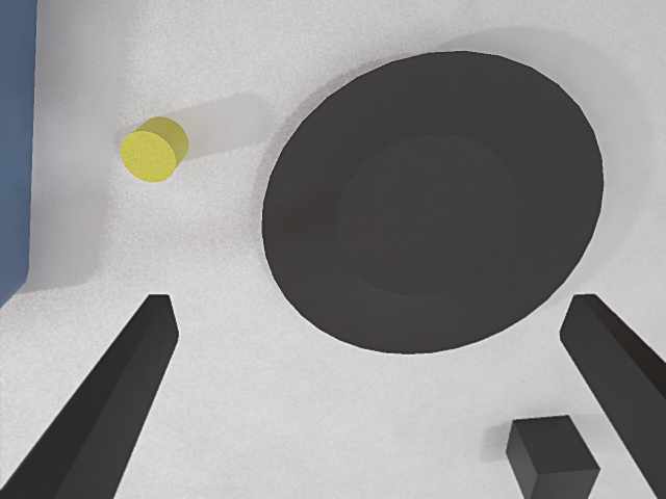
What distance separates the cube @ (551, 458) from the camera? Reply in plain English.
The range from the camera to the cube @ (551, 458) is 0.291 metres.

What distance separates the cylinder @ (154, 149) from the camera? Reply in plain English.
The range from the camera to the cylinder @ (154, 149) is 0.178 metres.

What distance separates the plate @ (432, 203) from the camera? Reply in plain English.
The range from the camera to the plate @ (432, 203) is 0.216 metres.

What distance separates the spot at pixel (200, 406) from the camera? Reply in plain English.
The range from the camera to the spot at pixel (200, 406) is 0.299 metres.

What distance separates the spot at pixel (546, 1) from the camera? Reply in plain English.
The range from the camera to the spot at pixel (546, 1) is 0.174 metres.

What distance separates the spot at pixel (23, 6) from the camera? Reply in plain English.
The range from the camera to the spot at pixel (23, 6) is 0.160 metres.

